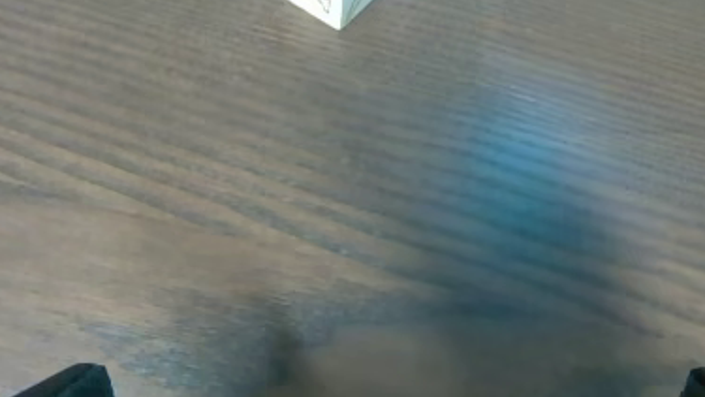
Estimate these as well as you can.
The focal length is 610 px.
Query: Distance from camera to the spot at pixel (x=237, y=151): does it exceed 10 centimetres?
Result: Yes
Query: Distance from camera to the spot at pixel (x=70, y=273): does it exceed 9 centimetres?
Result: Yes
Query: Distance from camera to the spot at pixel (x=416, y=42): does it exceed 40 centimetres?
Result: No
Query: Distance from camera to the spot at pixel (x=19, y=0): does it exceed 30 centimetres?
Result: No
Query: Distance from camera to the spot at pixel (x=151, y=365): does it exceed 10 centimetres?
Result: Yes
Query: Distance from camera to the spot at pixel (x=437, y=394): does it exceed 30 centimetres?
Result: No
